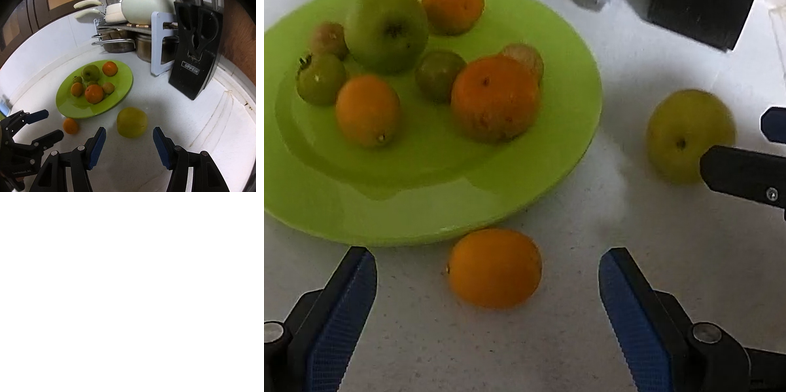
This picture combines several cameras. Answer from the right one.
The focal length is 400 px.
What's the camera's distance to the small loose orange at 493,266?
Somewhere near 14.2 centimetres.

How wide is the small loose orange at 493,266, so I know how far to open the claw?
I'd put it at 3.6 centimetres.

